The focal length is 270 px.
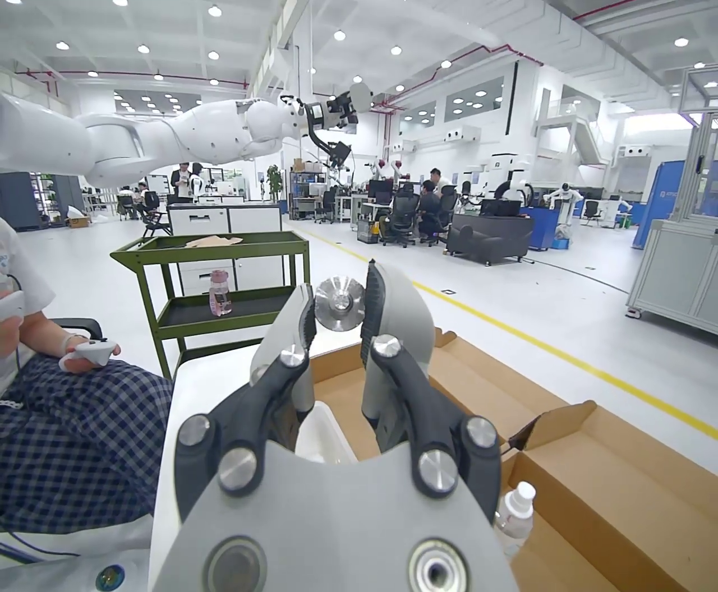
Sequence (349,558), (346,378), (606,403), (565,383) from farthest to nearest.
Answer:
(565,383), (606,403), (346,378), (349,558)

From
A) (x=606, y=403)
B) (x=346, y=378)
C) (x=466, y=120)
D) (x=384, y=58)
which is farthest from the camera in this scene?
(x=466, y=120)

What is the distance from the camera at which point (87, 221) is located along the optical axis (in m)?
4.446

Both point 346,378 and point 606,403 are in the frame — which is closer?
point 346,378

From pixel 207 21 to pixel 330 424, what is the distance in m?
6.253

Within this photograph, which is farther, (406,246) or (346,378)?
(406,246)

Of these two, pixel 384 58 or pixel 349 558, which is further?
pixel 384 58

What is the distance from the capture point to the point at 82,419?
45.1cm

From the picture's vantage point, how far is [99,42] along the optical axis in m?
4.205

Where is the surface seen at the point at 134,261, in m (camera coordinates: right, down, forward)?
(-0.770, -0.074, 0.941)

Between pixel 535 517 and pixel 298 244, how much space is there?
105.9cm

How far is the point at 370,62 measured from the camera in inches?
197.51

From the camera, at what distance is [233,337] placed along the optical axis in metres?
1.759

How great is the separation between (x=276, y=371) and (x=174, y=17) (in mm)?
6313

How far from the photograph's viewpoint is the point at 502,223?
10.225ft

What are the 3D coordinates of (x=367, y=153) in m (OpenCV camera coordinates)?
(0.428, -3.056, 6.329)

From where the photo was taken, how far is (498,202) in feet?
10.724

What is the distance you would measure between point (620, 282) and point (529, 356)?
2.160m

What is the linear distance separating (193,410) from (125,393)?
126 millimetres

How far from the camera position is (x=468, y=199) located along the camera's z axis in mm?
4062

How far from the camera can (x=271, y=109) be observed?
1.760ft

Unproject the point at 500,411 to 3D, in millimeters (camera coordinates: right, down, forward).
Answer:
(256, 220, 439)

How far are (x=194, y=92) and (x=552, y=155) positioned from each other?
7.592 meters
